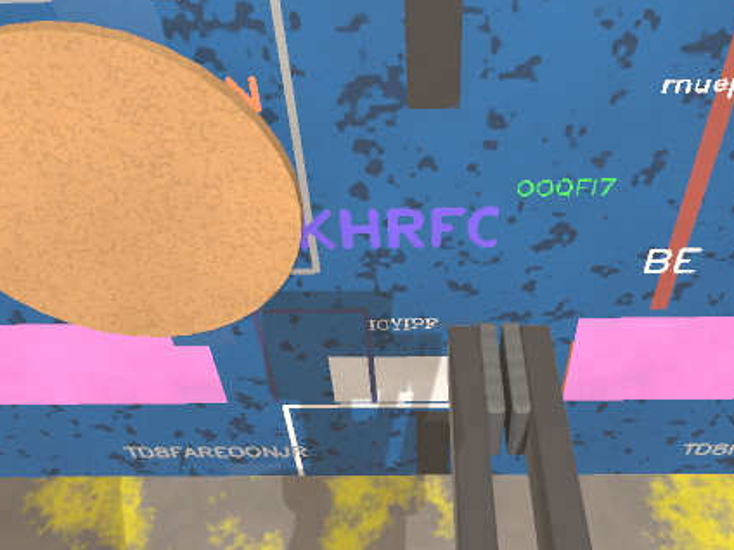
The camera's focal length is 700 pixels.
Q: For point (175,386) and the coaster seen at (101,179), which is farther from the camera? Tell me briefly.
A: Point (175,386).
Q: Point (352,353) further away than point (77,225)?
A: Yes
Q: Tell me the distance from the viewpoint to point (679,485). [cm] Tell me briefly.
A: Estimated at 58.4 cm.
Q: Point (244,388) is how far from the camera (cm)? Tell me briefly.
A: About 22.2 cm from the camera.
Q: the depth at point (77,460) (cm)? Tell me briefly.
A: 25.7 cm, roughly.
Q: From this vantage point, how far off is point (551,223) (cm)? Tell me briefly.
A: Roughly 17.0 cm from the viewpoint.
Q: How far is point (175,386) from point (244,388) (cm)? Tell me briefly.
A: 2.1 cm or so.
